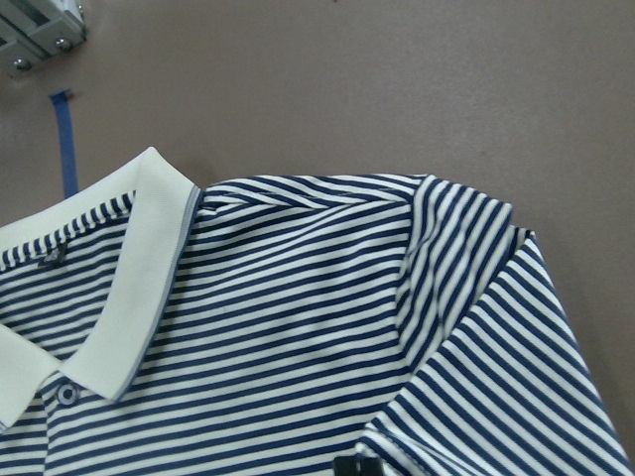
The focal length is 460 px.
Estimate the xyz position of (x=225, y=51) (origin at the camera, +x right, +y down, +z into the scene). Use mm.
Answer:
(-56, -112, 277)

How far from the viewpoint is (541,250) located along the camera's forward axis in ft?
0.66

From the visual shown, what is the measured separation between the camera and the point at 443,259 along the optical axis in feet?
0.65

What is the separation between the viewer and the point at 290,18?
0.27 metres

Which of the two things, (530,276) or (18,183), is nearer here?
(530,276)

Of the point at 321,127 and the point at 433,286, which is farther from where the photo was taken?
the point at 321,127

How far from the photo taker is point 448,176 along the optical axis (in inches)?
8.74

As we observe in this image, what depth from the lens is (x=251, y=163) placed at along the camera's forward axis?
25.2 centimetres

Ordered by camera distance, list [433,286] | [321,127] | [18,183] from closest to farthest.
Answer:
1. [433,286]
2. [321,127]
3. [18,183]

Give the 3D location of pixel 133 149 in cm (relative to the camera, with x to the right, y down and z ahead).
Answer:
(-11.1, -5.2, 27.5)

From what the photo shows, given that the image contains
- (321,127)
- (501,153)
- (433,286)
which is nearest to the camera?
(433,286)

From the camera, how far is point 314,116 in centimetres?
25.0

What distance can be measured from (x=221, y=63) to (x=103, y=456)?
0.727 ft

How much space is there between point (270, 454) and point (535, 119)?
19.8 centimetres

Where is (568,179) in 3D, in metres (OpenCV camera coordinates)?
(0.112, -0.026, 0.207)

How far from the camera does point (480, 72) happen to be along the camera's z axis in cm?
23.2

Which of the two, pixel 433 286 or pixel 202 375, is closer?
pixel 433 286

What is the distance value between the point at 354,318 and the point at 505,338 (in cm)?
6.4

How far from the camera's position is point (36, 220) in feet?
0.88

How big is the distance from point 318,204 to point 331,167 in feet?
0.07

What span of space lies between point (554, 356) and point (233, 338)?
0.14m

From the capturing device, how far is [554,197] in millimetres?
206

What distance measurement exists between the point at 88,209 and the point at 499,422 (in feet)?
0.75
